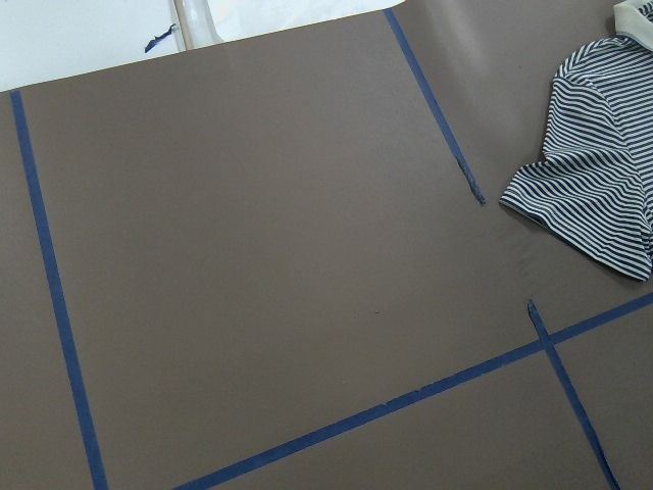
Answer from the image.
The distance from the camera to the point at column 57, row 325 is 15.8 in.
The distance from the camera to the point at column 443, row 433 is 16.2 in.
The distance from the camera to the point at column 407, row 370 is 16.7 in.
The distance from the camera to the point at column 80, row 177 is 17.4 in.
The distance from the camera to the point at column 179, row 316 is 16.3 in.
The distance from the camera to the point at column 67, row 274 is 16.3 in.
